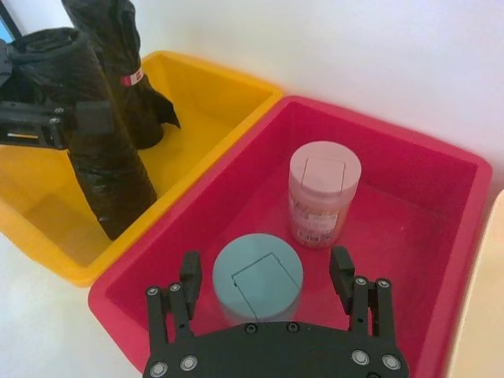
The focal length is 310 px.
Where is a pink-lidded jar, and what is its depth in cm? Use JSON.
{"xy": [323, 193], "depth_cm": 20.5}
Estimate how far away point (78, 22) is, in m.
0.24
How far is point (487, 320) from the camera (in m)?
0.23
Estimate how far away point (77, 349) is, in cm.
22.7
